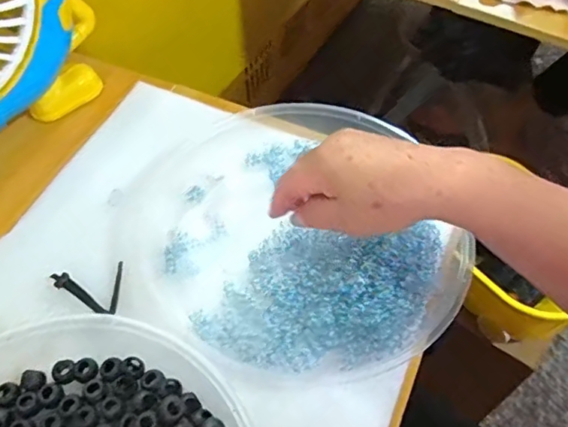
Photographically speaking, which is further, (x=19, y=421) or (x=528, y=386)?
(x=528, y=386)

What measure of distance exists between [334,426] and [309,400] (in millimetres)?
22

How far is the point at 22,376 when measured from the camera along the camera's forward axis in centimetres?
34.4

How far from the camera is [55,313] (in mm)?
373

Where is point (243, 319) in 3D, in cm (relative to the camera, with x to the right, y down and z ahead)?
(-2.9, 7.4, 37.2)

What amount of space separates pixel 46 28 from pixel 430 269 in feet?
1.237

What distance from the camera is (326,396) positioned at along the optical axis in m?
0.345

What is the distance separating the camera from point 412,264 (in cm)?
39.6

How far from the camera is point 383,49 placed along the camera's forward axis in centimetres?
117.6

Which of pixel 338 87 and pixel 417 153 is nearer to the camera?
pixel 417 153

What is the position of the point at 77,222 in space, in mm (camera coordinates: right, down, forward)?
(-163, 7, 423)

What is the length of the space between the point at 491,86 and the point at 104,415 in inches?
36.87

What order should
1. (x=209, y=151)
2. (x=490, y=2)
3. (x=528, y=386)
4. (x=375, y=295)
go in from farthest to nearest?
(x=528, y=386), (x=490, y=2), (x=209, y=151), (x=375, y=295)

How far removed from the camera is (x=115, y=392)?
335 mm

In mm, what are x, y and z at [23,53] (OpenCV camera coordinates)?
(-220, -135, 452)

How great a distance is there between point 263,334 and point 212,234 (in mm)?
93

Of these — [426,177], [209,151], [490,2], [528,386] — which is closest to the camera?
[426,177]

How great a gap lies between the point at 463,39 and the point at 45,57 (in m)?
0.775

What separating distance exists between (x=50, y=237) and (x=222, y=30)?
0.498 m

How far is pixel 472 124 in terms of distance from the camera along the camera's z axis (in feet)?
3.717

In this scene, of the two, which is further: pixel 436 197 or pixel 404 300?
pixel 404 300

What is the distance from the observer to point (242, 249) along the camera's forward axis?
407 mm

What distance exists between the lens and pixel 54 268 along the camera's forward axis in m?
0.397
